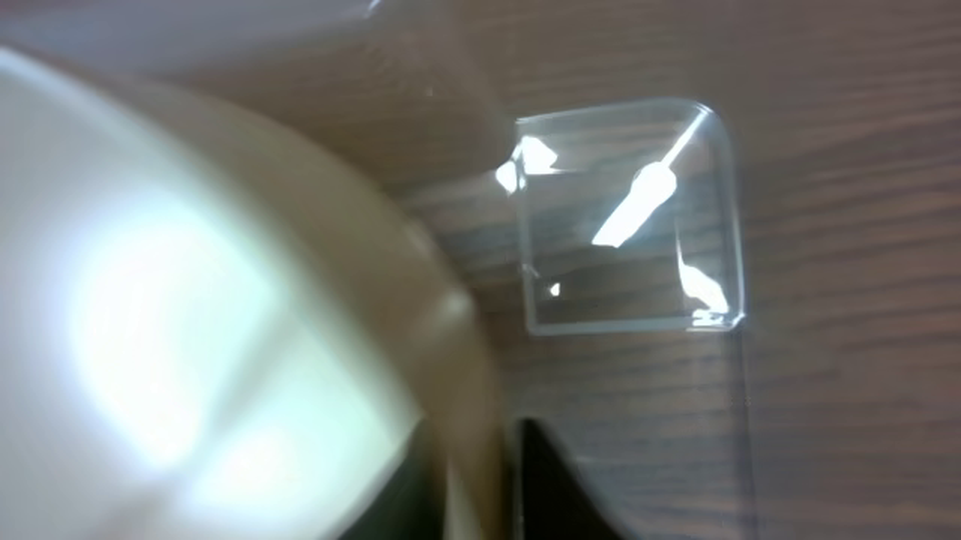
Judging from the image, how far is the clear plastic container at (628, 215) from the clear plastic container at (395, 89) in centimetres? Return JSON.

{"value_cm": 9.9}

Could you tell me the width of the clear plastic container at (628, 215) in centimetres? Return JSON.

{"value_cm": 7.3}

